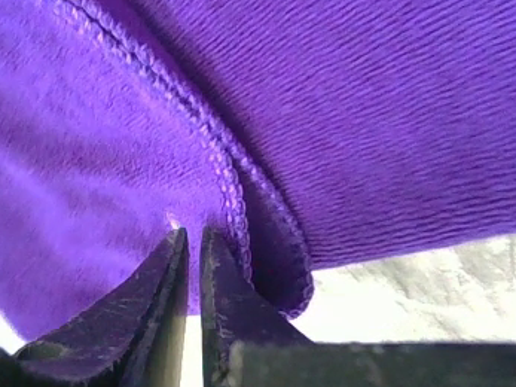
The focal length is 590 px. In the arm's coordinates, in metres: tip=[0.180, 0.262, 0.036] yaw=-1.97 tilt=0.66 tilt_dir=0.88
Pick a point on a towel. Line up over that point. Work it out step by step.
Towel: pixel (396, 40)
Spot straight below the gripper: (202, 235)
Error right in the image: about 0.034 m
Error up in the image: about 0.059 m
Image right, in the arm's axes = (cos(yaw), sin(yaw)) = (cos(-1.97), sin(-1.97)) = (-0.389, -0.921)
Image up, in the arm's axes = (-sin(yaw), cos(yaw)) = (0.921, -0.389)
Move = error right * image right + error up * image up = 0.034 * (-0.389, -0.921) + 0.059 * (0.921, -0.389) = (0.041, -0.054) m
Target = tip + move = (0.180, 0.262) + (0.041, -0.054) = (0.221, 0.208) m
Length of the move = sqrt(0.041^2 + (-0.054)^2) = 0.068 m
Lined up to begin with (within 0.02 m)? 0.068 >= 0.02, so no
